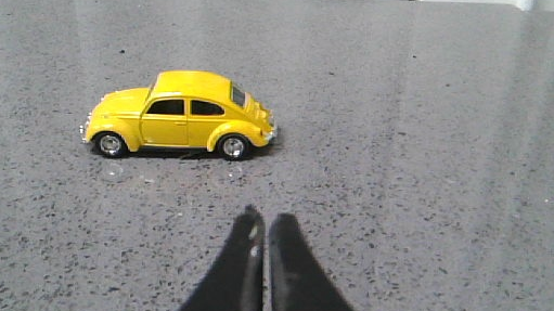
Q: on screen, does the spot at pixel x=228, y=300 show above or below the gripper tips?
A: The spot at pixel x=228, y=300 appears below the gripper tips in the image.
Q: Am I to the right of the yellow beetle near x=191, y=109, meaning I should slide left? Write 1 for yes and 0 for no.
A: 1
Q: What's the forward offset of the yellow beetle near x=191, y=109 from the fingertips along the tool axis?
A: Close to 17.6 centimetres.
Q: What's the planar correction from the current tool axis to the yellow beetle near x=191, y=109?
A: It's 3.8 centimetres to the left and 3.4 centimetres down.
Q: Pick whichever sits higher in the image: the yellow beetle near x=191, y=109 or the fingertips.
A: In the image, the yellow beetle near x=191, y=109 appears higher than the fingertips.
